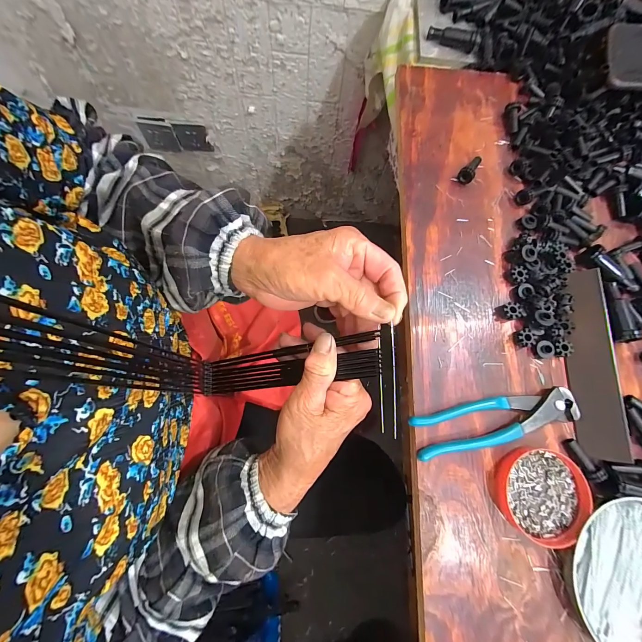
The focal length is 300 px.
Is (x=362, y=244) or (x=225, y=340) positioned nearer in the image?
(x=362, y=244)

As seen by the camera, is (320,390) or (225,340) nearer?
(320,390)

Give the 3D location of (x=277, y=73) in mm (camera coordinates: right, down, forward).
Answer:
(-96, -543, 651)

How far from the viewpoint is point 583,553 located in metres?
0.272

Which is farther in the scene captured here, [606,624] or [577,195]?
[577,195]

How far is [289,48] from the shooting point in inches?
23.58

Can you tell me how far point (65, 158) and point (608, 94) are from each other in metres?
0.586

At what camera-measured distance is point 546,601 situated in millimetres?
266

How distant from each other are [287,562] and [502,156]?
3.764 feet

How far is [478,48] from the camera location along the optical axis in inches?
16.34

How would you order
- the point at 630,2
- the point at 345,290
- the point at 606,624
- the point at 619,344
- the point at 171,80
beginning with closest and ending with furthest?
the point at 345,290 → the point at 606,624 → the point at 619,344 → the point at 630,2 → the point at 171,80

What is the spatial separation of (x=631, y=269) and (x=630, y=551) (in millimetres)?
287

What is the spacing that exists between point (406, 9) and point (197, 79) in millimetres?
468

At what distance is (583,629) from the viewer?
26.2cm

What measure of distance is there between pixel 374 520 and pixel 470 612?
0.233 meters

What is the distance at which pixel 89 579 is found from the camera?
168mm

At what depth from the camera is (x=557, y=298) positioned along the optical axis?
31.4 centimetres

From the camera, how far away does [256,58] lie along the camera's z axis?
0.618 m

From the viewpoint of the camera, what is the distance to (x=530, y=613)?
0.262 meters

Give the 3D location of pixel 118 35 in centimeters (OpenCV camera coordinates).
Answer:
(-40.2, -56.7, 58.8)

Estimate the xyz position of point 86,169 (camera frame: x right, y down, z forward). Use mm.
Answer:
(-184, -119, 232)

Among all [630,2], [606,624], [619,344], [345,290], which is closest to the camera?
[345,290]

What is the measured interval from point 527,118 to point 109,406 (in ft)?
1.744
